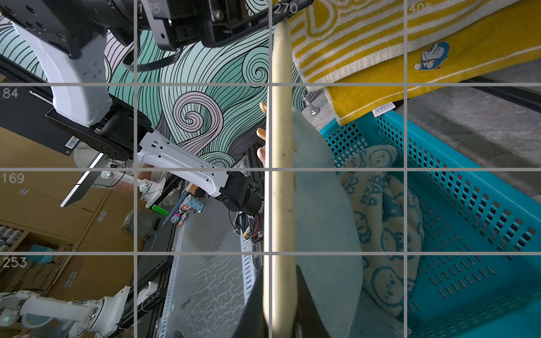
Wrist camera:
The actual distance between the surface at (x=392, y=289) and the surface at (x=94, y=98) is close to 21 in.
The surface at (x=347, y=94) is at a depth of 14 in.
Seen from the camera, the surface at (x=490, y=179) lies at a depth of 8 in.
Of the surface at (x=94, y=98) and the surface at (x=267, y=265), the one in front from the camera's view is the surface at (x=267, y=265).
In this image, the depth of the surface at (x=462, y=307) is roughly 9 in.
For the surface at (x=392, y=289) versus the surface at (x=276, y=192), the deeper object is the surface at (x=392, y=289).
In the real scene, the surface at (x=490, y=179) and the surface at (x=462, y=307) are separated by 6 in, point to point.
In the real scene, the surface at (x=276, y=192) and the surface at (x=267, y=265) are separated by 1 in, point to point.
